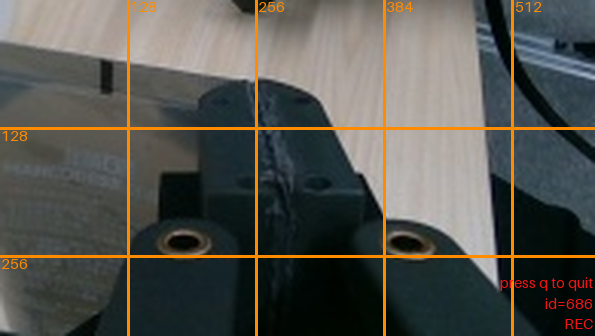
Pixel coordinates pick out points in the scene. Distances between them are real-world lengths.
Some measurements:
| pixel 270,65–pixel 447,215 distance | 105 millimeters |
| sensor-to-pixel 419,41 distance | 358 millimeters |
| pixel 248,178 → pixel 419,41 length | 291 millimeters |
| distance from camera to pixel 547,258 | 387 millimeters |
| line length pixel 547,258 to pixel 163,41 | 237 millimeters |
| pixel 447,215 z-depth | 289 millimeters |
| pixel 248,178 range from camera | 84 millimeters |
